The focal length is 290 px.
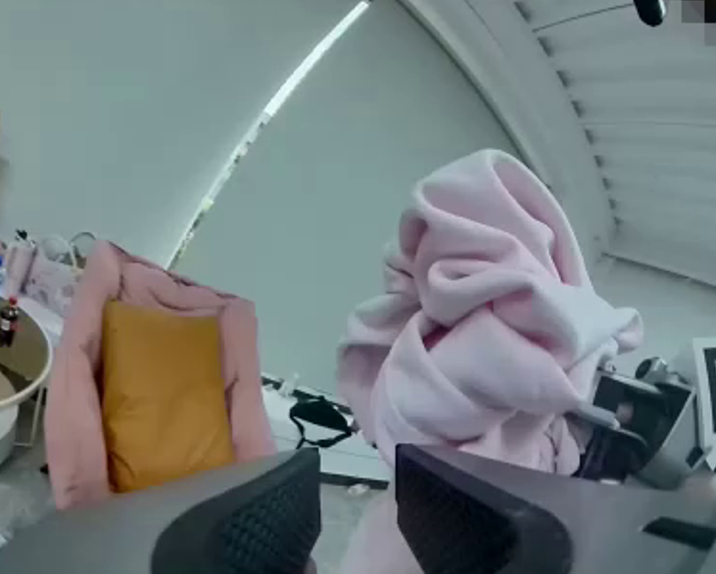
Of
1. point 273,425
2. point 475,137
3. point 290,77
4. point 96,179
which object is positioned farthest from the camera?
point 475,137

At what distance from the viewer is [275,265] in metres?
1.337

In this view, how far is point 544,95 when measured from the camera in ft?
4.728

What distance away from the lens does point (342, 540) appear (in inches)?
46.43

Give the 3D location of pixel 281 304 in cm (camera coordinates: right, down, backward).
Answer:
(-38.0, 8.3, -140.2)

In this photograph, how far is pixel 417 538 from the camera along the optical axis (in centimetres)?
8.9

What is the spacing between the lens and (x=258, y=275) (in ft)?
4.304

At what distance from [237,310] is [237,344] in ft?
0.481

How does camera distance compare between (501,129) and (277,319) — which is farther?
(501,129)

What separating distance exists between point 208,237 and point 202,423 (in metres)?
0.785

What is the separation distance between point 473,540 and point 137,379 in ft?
2.746

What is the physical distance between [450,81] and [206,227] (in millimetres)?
1497

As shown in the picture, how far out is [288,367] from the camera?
1.522 meters

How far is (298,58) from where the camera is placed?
112.2 centimetres

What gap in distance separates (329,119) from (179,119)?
2.136ft

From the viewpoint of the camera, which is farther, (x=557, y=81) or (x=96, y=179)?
(x=557, y=81)

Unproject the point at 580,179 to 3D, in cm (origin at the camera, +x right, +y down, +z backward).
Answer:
(166.4, -83.7, -183.8)

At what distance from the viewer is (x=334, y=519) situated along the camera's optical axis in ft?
4.180

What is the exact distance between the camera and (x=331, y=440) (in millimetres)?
1486

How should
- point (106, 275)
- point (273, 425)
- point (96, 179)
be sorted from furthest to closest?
point (273, 425), point (96, 179), point (106, 275)

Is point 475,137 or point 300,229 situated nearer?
point 300,229

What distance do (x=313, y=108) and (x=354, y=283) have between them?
0.879 m

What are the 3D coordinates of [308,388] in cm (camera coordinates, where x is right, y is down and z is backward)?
(-29.4, 59.8, -162.1)
